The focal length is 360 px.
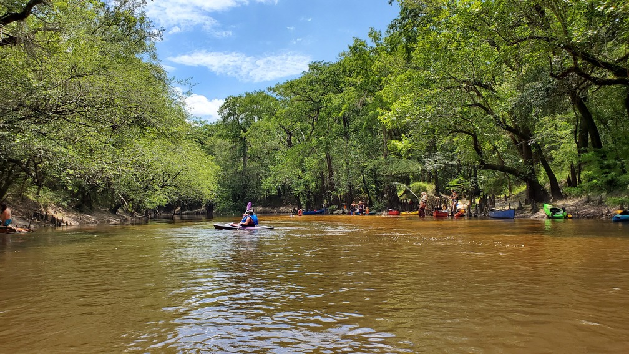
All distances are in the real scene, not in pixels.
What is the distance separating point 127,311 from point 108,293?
1165mm

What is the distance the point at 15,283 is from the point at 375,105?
31.2 metres

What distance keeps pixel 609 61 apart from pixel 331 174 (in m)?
31.2

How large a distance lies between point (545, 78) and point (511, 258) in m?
14.3

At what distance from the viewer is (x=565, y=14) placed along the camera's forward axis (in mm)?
14516

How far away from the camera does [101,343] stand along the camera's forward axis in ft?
10.9

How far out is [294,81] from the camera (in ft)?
142

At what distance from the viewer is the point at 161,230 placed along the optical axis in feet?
64.5

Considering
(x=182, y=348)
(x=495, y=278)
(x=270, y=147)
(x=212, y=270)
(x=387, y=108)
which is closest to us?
(x=182, y=348)

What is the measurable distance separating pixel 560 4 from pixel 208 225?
2213 cm

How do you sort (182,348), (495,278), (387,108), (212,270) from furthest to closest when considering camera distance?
(387,108), (212,270), (495,278), (182,348)

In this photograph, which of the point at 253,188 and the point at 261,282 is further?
the point at 253,188

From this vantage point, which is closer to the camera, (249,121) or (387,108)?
(387,108)

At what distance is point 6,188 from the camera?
17.0 metres

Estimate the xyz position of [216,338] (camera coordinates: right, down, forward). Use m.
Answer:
(-0.92, 1.52, 3.42)

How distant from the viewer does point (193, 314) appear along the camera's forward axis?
13.8 feet

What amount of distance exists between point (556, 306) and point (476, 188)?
30570 mm

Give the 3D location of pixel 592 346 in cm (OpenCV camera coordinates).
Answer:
(232, 141, 304)

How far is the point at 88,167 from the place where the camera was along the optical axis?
42.4 feet

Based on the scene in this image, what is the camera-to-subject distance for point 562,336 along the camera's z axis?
3.25 meters

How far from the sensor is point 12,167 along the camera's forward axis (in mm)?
14703

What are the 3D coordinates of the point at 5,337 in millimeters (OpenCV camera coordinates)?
(-2968, 1542, 3510)

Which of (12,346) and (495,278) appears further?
(495,278)
